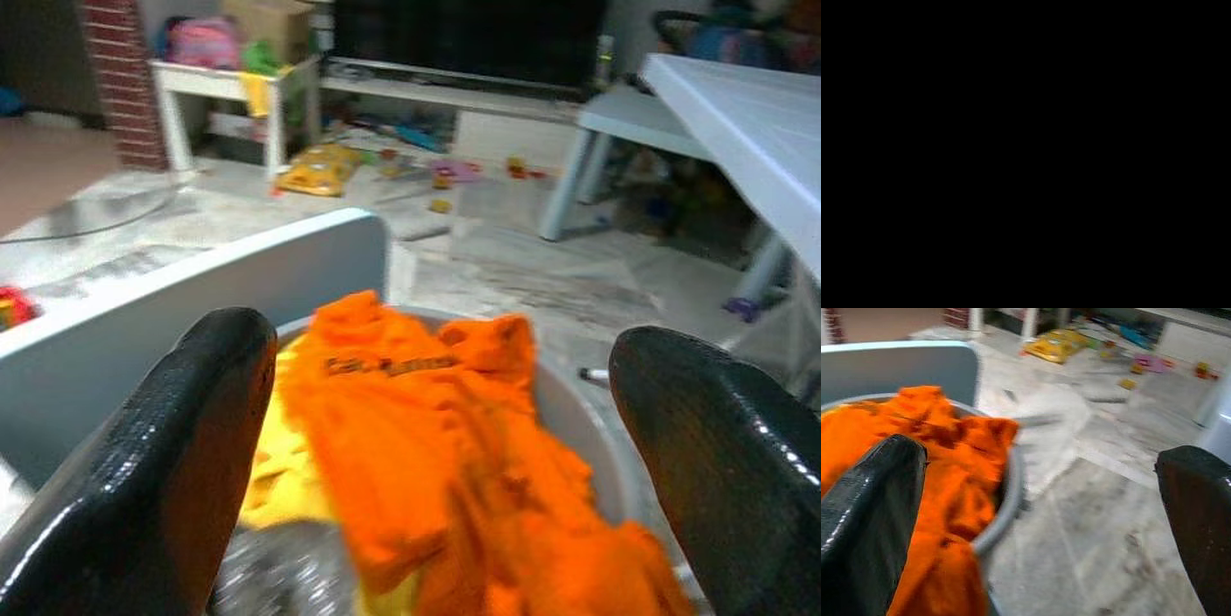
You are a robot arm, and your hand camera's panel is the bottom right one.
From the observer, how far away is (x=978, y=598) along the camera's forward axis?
0.34m

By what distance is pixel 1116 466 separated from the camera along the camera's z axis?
1325 mm

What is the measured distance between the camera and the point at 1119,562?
1.04 meters

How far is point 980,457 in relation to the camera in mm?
456

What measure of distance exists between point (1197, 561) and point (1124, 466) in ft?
4.22

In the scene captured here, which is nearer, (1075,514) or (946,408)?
(946,408)

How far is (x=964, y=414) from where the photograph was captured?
50.9 centimetres

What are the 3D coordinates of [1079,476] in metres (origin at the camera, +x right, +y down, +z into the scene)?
(0.190, 0.053, 1.265)

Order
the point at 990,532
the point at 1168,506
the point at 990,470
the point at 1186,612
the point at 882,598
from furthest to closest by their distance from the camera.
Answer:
1. the point at 1186,612
2. the point at 990,470
3. the point at 990,532
4. the point at 1168,506
5. the point at 882,598

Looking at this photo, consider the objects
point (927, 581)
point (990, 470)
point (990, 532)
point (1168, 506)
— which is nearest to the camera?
point (1168, 506)

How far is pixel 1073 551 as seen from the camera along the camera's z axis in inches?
41.03

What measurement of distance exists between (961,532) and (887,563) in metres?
0.30

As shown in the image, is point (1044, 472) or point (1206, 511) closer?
point (1206, 511)

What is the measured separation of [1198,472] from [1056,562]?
97.4 centimetres

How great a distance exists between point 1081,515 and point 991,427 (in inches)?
29.27

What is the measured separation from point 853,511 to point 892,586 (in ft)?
0.09

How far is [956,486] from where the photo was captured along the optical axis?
1.255 ft

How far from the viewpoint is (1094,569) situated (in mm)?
1008

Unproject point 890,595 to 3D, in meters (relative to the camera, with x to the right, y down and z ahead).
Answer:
(-0.031, 0.030, 0.080)

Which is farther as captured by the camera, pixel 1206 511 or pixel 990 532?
pixel 990 532

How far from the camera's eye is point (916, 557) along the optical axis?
308 millimetres

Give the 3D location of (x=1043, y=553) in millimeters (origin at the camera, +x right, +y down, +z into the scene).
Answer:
(50, 263, 1026)

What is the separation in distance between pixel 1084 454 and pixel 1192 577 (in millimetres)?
1282
